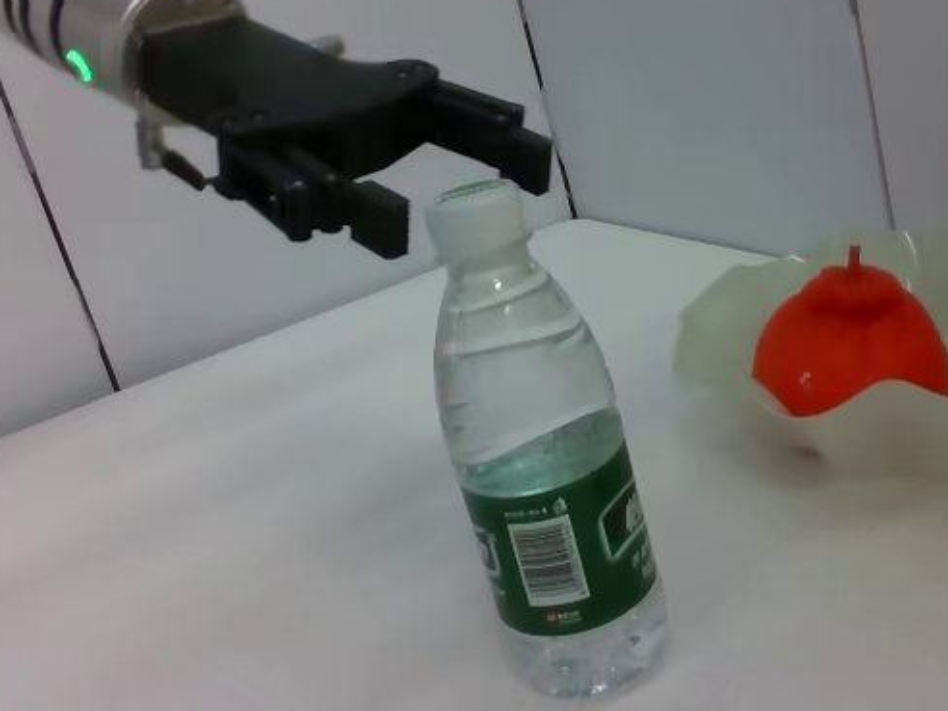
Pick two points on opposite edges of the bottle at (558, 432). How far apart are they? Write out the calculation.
Real span ≈ 5.8 cm
Endpoints: (453, 461), (619, 417)
Apparent span = sqrt((619 - 453)^2 + (461 - 417)^2) = 172 px
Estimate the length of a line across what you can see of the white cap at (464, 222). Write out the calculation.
Real span ≈ 3.2 cm
Endpoints: (430, 234), (521, 204)
Apparent span = sqrt((521 - 430)^2 + (234 - 204)^2) = 96 px
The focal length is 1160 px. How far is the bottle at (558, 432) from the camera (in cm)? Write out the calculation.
Distance = focal length * real span / apparent span = 1160 * 5.8 / 172 = 39.1 cm
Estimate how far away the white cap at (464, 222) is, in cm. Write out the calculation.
Distance = focal length * real span / apparent span = 1160 * 3.2 / 96 = 38.7 cm
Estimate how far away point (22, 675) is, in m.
0.52
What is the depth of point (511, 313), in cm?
37.8
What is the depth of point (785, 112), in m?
0.75
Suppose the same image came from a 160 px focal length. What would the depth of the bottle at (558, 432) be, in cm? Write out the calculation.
Distance = focal length * real span / apparent span = 160 * 5.8 / 172 = 5.4 cm
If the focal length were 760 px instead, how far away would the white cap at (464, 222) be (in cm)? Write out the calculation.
Distance = focal length * real span / apparent span = 760 * 3.2 / 96 = 25.3 cm
